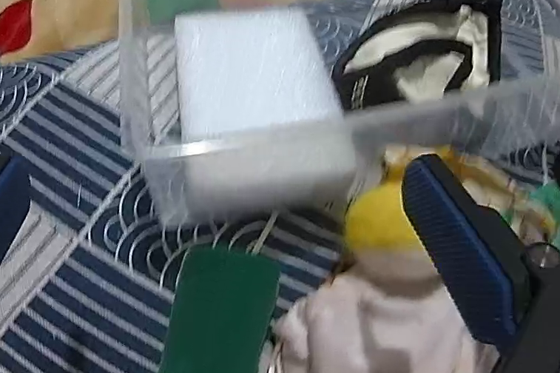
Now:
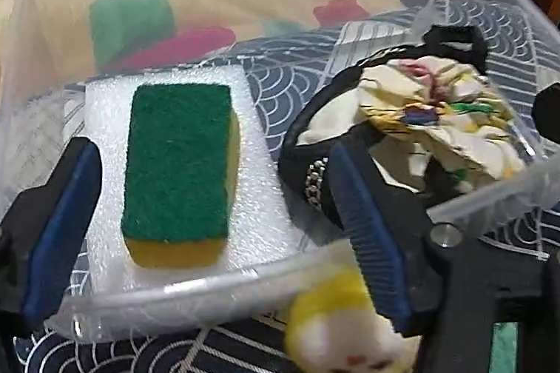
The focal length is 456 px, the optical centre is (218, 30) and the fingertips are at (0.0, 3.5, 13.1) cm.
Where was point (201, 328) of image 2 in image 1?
[272, 211]
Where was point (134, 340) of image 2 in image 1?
[214, 223]
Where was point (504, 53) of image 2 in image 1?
[515, 22]
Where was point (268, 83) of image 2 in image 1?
[319, 31]
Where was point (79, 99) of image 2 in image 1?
[160, 38]
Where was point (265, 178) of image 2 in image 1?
[325, 92]
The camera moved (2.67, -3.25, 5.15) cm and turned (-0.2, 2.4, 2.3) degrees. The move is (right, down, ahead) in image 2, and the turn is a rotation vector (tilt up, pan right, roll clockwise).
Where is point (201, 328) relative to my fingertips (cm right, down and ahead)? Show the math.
Same point in image 1: (272, 211)
Lens distortion: too large to triangulate
Depth by eye ~ 14.9 cm
Right of the camera ~ -0.7 cm
Down from the camera ~ 11.5 cm
From the fingertips = (right, down, depth) - fingertips = (-0.7, 11.5, 14.9) - (0.0, 3.5, 13.1) = (-0.7, 8.0, 1.8) cm
Between the fingers? no
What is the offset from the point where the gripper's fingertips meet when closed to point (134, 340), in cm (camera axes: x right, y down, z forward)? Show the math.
Same point in image 1: (214, 223)
Lens distortion: too large to triangulate
Depth by eye ~ 14.7 cm
Right of the camera ~ -3.3 cm
Down from the camera ~ 12.2 cm
From the fingertips = (right, down, depth) - fingertips = (-3.3, 12.2, 14.7) - (0.0, 3.5, 13.1) = (-3.3, 8.7, 1.6) cm
Between the fingers? no
